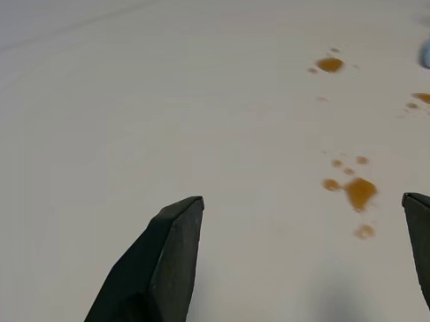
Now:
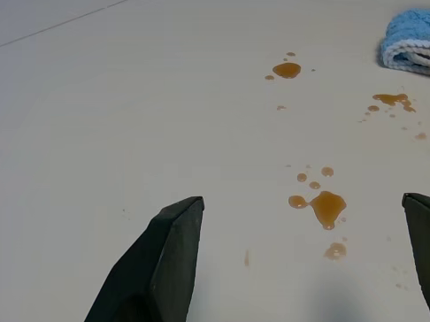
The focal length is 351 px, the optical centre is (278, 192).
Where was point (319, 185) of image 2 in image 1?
[353, 171]
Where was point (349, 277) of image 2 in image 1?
[374, 256]
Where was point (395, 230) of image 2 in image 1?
hidden
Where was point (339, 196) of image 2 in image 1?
[371, 183]
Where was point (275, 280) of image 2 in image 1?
[305, 251]
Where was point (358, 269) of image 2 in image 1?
[384, 250]
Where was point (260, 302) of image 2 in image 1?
[290, 269]
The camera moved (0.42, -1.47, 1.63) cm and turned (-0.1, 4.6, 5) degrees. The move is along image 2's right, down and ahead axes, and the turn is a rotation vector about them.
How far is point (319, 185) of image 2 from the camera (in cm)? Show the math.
In image 1: (353, 171)
Lens distortion: small
With the camera's turn undone = (353, 171) rotated by (0.1, -4.6, -5) degrees = (322, 166)
Parallax in y = 166 - 185 = -19 px
Pixels from centre = 166 - 192 = -26 px
Depth = (focal length × move down - pixels from centre × move ahead) / parallax = (351 × (-1.47) - (-26) × 1.63) / (-19) = (-515.97 - (-42.38)) / (-19) = -473.59 / (-19) = 24.9 cm
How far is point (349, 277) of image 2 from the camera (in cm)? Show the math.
In image 1: (374, 256)
Lens distortion: small
With the camera's turn undone = (374, 256) rotated by (0.1, -4.6, -5) degrees = (349, 247)
Parallax in y = 247 - 277 = -30 px
Pixels from centre = 247 - 192 = 55 px
Depth = (focal length × move down - pixels from centre × move ahead) / parallax = (351 × (-1.47) - 55 × 1.63) / (-30) = (-515.97 - 89.65) / (-30) = -605.62 / (-30) = 20.2 cm
